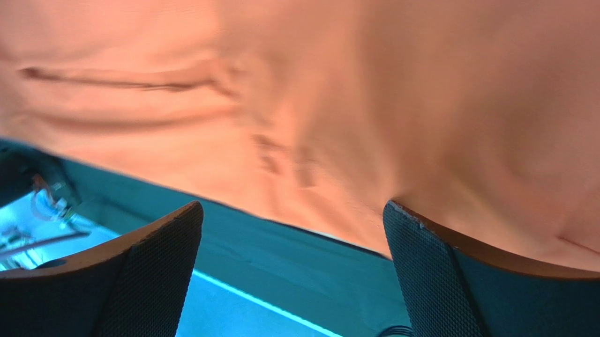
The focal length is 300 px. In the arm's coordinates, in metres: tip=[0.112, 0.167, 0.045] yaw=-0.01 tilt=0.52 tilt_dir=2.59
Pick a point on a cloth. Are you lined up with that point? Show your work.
Cloth: at (303, 109)
Where the gripper would land: (324, 161)
Offset right in the image ≈ -0.014 m
Offset up in the image ≈ 0.031 m
Image right, in the arm's axes = (cos(yaw), sin(yaw)) = (cos(-0.01), sin(-0.01)) = (1.000, -0.010)
Image up, in the arm's axes = (-sin(yaw), cos(yaw)) = (0.010, 1.000)
Move = offset right × image right + offset up × image up = -0.014 × (1.000, -0.010) + 0.031 × (0.010, 1.000) = (-0.014, 0.031) m
Target = tip + move = (0.112, 0.167) + (-0.014, 0.031) = (0.098, 0.198) m
Length of the move = √((-0.014)² + 0.031²) = 0.034 m
Lined up (within 0.02 m)? 0.034 ≥ 0.02, so no
